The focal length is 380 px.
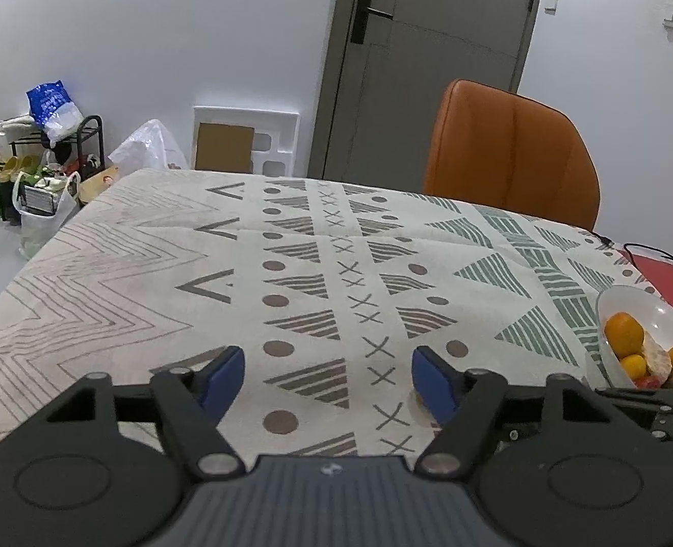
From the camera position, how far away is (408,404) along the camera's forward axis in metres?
0.215

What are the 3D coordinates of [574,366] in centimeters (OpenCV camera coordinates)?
(19.2, 7.6, 25.6)

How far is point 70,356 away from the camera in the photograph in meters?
0.186

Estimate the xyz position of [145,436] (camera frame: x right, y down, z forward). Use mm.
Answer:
(-95, 82, 160)

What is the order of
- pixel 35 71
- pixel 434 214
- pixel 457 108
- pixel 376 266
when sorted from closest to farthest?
pixel 376 266
pixel 434 214
pixel 457 108
pixel 35 71

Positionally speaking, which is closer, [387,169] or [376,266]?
[376,266]

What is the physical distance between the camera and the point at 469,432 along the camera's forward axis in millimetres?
70

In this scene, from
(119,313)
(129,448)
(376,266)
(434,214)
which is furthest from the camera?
(434,214)

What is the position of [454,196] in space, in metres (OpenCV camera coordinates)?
(0.212, -0.137, 0.649)

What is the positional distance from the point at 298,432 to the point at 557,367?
202 mm

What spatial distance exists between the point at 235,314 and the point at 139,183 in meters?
0.250

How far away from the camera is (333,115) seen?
151.9 centimetres

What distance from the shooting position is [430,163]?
624 millimetres

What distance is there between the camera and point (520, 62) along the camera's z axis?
4.576ft

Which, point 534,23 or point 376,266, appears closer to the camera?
point 376,266

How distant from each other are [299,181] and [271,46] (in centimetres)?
121.6

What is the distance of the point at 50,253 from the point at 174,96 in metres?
1.430

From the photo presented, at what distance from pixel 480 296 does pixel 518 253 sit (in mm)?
115

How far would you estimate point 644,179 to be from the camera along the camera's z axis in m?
0.822

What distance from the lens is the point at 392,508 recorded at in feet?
0.163

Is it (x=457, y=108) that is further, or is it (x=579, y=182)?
(x=579, y=182)

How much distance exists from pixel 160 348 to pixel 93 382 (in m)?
0.134

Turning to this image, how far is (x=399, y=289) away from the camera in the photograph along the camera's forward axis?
11.70 inches
